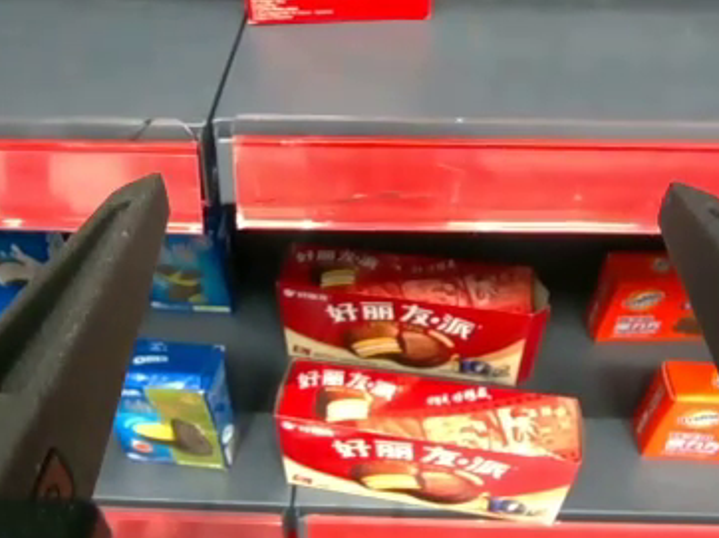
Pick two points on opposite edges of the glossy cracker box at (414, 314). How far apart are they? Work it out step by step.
Real size ~ 24.3 cm
Opposite edges: (278, 300), (543, 328)
Size in the image = sqrt((543 - 278)**2 + (328 - 300)**2) = 266 px
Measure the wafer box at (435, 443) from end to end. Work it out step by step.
Real size ~ 23.1 cm
Opposite edges: (276, 420), (579, 464)
Size in the image = sqrt((579 - 276)**2 + (464 - 420)**2) = 306 px
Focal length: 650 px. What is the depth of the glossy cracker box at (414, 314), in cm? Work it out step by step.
Distance = focal length * real size / size in the image = 650 * 24.3 / 266 = 59.4 cm
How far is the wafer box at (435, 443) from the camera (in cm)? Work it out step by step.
Distance = focal length * real size / size in the image = 650 * 23.1 / 306 = 49.1 cm
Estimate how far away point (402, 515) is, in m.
0.549
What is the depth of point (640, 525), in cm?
54.4
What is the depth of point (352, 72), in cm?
30.2
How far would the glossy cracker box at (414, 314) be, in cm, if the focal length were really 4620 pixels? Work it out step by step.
Distance = focal length * real size / size in the image = 4620 * 24.3 / 266 = 422.1 cm
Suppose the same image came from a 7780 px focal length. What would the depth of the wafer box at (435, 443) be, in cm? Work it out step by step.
Distance = focal length * real size / size in the image = 7780 * 23.1 / 306 = 587.3 cm
